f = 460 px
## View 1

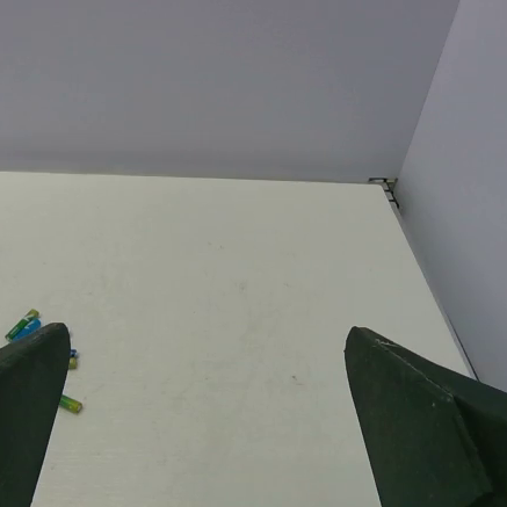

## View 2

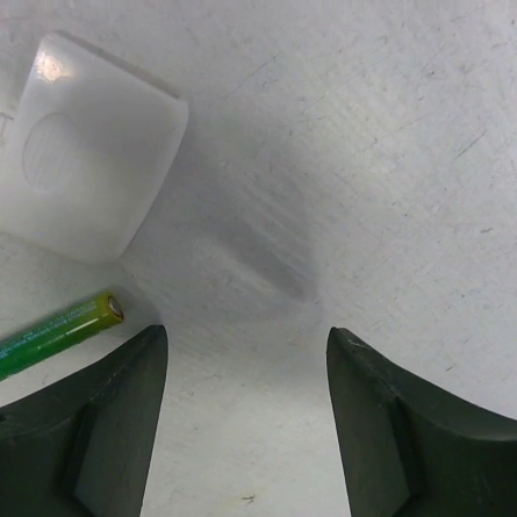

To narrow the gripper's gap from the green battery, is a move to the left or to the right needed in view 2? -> left
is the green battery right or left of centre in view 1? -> left
